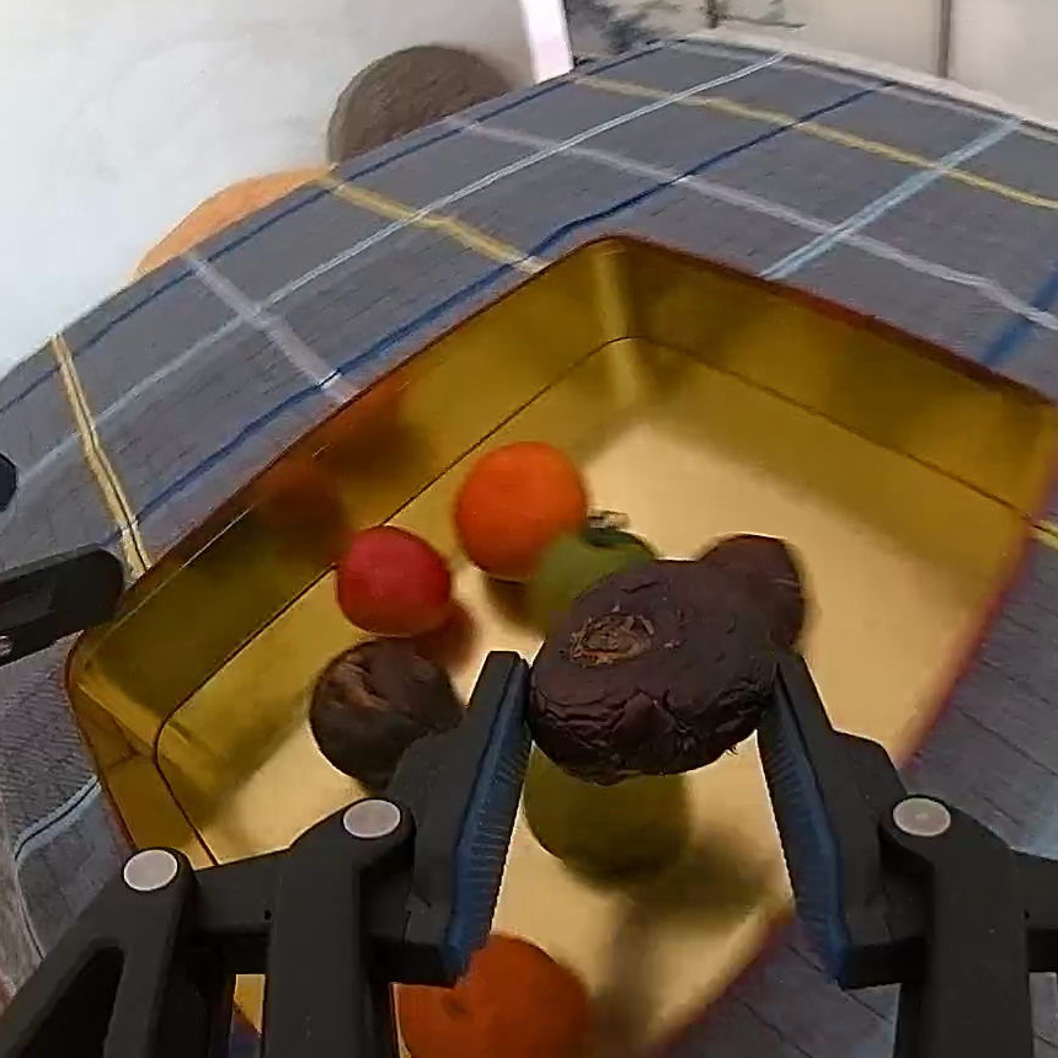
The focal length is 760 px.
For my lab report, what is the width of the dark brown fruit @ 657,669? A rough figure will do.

The dark brown fruit @ 657,669: about 4 centimetres.

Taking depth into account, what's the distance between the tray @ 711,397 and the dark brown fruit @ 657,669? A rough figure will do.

It comes to 18 centimetres.

